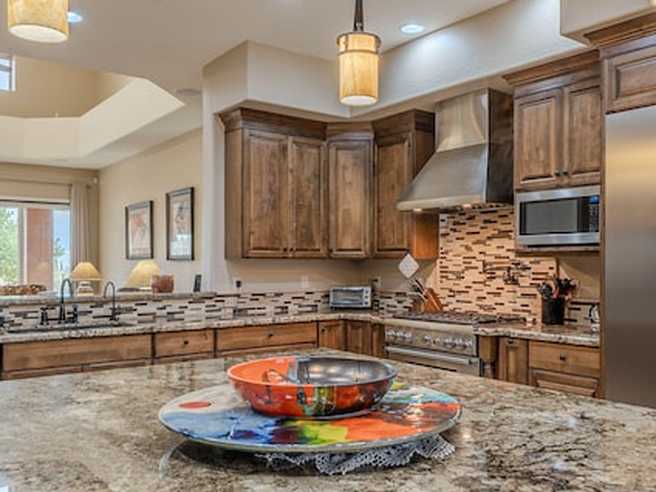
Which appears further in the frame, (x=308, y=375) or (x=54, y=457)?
(x=308, y=375)

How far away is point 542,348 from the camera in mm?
3216

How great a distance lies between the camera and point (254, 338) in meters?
4.31

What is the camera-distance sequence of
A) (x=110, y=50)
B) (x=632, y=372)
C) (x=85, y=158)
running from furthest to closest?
(x=85, y=158) > (x=110, y=50) > (x=632, y=372)

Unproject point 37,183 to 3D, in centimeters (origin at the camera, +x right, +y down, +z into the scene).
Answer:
(-442, -96, 950)

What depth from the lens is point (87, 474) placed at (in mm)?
1034

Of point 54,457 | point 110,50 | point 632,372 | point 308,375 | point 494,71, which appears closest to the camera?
point 54,457

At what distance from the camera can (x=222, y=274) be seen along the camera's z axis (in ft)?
15.6

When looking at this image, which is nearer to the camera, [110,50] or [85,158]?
[110,50]

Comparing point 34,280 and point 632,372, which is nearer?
point 632,372

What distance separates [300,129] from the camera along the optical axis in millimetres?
4873

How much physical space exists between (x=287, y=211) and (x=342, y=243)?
54cm

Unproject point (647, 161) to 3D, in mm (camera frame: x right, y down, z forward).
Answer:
(1500, -396, 2713)

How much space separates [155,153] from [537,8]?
5.87 metres

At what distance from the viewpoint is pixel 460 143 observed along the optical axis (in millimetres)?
4247

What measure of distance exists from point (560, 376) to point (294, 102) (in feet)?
8.89

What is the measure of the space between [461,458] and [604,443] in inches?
12.3

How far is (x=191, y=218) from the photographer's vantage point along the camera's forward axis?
706cm

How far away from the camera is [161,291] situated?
4.96 metres

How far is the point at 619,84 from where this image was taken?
2861 mm

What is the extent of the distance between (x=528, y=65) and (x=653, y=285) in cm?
152

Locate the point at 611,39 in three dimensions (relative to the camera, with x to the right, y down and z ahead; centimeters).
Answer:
(141, -102, 287)

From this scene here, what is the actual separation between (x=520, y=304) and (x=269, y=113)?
2368 mm
